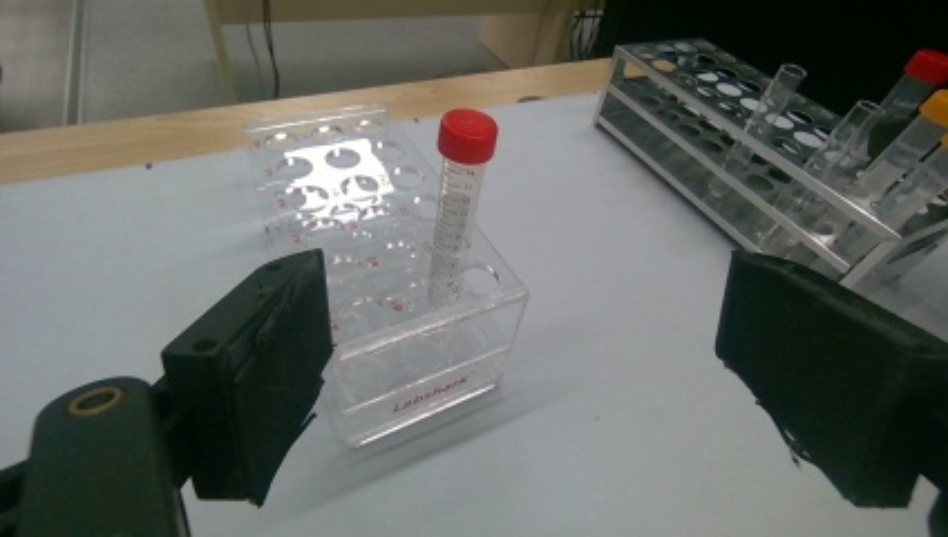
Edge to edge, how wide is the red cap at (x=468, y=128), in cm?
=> My estimate is 2.0cm.
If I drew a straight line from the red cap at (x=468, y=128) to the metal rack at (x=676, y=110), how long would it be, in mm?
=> Estimated: 286mm.
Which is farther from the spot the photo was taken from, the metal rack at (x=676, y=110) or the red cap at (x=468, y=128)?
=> It's the metal rack.
